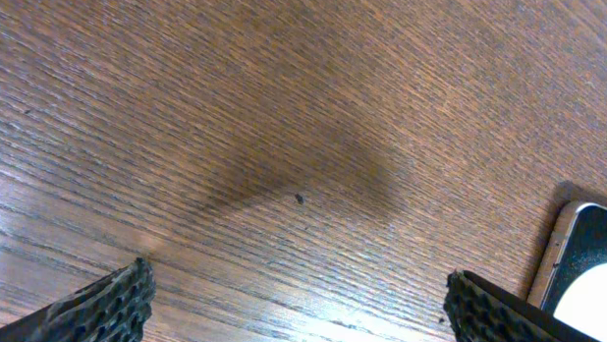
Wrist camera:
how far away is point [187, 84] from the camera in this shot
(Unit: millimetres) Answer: 97 mm
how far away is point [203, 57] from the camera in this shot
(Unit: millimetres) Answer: 98 mm
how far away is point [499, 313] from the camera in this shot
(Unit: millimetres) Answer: 74 mm
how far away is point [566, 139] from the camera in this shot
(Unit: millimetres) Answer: 132 mm
